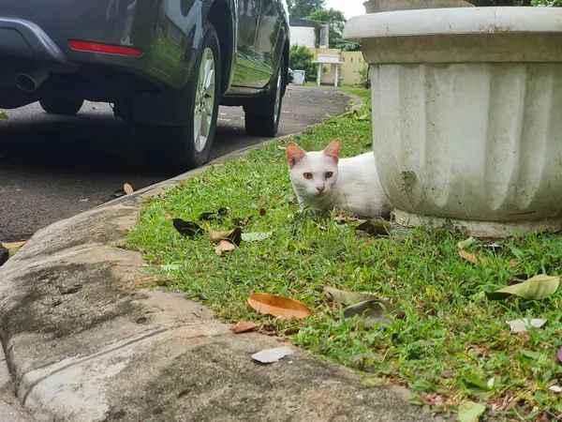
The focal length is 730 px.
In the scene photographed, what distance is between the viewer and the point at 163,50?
4.06 meters

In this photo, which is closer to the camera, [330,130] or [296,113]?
[330,130]

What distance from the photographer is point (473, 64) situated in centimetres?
245

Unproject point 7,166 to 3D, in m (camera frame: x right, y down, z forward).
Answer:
(-1.81, -0.29, 4.84)

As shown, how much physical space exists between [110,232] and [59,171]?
1.97 meters

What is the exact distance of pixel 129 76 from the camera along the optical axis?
434 cm

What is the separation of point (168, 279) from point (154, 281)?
0.05 m

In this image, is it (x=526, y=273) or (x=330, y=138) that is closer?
(x=526, y=273)

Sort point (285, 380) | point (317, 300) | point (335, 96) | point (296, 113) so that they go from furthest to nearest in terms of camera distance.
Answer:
point (335, 96) > point (296, 113) > point (317, 300) > point (285, 380)

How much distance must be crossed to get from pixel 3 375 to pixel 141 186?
2557 mm

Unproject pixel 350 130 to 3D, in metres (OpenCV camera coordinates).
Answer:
(0.65, -0.74, 6.78)

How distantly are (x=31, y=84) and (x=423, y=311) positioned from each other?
3004mm

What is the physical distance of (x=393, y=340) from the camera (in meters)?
1.83

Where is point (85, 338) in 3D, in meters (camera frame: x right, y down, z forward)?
(-0.55, 0.35, 2.05)

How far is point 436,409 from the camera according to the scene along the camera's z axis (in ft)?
4.91

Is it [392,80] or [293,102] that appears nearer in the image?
[392,80]

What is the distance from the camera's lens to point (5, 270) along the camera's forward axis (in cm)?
282

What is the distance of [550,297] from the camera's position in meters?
2.03

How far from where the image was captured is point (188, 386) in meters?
1.69

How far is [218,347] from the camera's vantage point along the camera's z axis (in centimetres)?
182

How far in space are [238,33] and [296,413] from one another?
14.3ft

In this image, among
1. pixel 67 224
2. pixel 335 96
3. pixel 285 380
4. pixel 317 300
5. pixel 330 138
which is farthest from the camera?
pixel 335 96

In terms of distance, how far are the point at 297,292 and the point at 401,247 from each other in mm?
497
